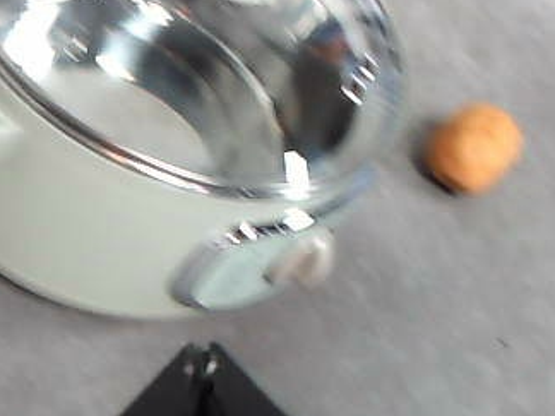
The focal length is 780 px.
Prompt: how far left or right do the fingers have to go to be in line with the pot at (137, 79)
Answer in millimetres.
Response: left: 42mm

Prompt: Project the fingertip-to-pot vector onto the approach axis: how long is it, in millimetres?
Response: around 394mm

